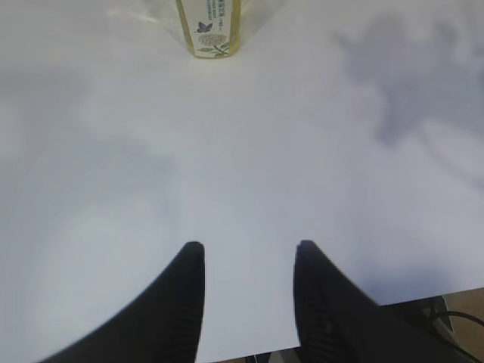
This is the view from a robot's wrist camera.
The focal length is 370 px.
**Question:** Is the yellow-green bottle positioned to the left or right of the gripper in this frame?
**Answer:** left

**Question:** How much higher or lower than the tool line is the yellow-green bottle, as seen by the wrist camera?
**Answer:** up 0.075 m

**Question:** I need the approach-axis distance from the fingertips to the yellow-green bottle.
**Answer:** 0.276 m

